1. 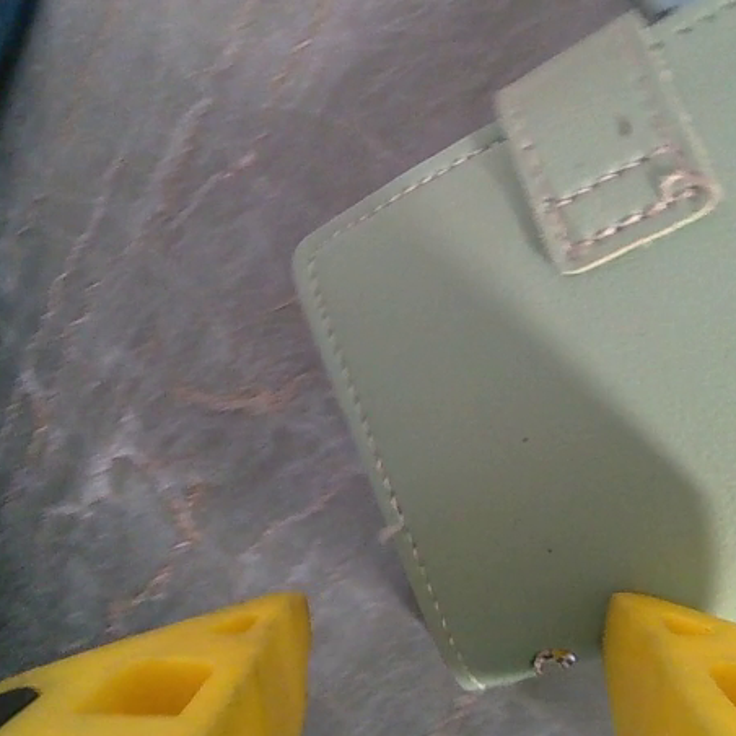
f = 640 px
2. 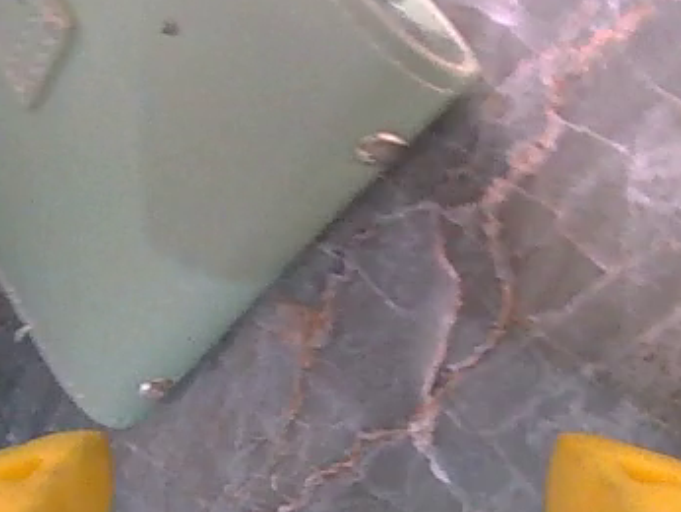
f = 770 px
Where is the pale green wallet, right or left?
left
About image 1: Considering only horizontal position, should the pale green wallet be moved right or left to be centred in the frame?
left
